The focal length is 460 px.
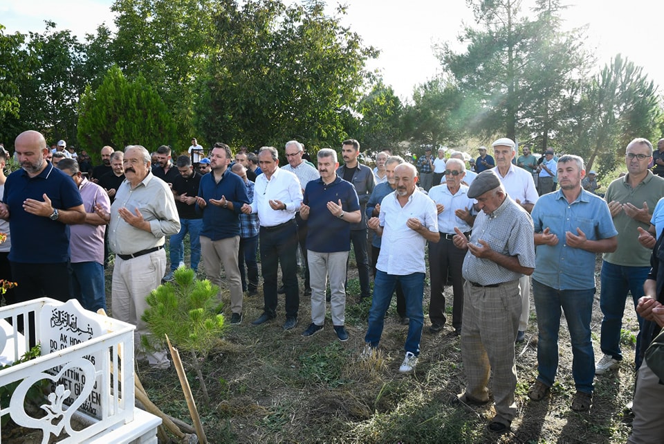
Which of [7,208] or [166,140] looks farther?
[166,140]

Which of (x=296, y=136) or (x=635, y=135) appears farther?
(x=635, y=135)

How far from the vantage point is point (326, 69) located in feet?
43.4

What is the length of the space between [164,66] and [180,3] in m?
4.82

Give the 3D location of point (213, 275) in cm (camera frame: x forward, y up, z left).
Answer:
(609, -70, 156)

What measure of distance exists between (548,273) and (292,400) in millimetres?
2473

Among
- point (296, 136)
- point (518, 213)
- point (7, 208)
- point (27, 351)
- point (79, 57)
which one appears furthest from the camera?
point (79, 57)

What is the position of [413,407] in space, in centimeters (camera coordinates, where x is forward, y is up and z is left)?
(378, -151, -66)

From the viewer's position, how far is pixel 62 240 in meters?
4.32

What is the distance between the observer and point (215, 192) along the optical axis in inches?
236

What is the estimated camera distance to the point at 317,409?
3873 mm

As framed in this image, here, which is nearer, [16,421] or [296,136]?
[16,421]

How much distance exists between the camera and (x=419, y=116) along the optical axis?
102 feet

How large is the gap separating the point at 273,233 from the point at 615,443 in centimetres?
394

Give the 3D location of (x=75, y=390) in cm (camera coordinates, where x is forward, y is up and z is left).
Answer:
(266, -97, 148)

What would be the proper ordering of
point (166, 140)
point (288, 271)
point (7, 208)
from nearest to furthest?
point (7, 208) < point (288, 271) < point (166, 140)

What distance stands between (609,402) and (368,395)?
6.90 feet

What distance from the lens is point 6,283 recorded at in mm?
3291

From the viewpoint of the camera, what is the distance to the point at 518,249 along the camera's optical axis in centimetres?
349

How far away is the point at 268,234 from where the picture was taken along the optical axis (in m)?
5.75

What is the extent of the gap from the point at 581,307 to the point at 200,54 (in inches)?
1375

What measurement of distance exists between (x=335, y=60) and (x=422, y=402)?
11.2 metres

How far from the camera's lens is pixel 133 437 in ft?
7.85
